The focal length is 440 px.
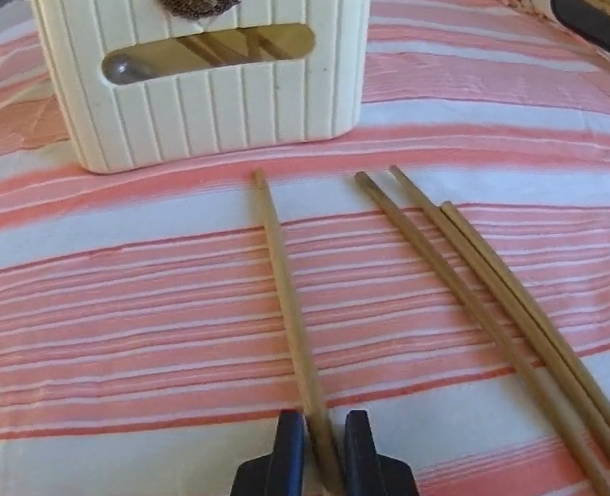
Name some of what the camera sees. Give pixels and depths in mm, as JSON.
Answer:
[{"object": "white ribbed utensil holder", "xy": [210, 82], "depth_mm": 190}, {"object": "striped cloth", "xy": [41, 286], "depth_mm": 158}]

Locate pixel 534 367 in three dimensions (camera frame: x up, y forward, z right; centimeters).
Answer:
(-3.9, 13.3, 8.0)

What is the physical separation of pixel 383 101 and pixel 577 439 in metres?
0.22

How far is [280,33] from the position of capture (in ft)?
0.59

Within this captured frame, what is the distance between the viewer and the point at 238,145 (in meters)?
0.22

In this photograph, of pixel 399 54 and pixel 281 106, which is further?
pixel 399 54

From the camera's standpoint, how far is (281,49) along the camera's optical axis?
7.36 inches

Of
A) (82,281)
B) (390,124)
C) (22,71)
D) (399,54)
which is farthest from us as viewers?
(22,71)

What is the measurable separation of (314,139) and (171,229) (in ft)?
0.30

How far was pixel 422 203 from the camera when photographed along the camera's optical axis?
0.18 metres

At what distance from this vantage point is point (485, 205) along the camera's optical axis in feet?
0.63

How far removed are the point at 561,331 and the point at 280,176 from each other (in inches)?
5.49

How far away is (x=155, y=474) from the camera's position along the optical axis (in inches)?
4.28

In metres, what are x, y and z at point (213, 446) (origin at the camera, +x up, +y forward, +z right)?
(-0.057, 0.115, -0.027)

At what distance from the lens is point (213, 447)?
11.5 centimetres

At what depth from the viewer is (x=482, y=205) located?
0.626 ft

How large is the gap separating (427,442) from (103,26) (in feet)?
0.66

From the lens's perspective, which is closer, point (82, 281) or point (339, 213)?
point (82, 281)
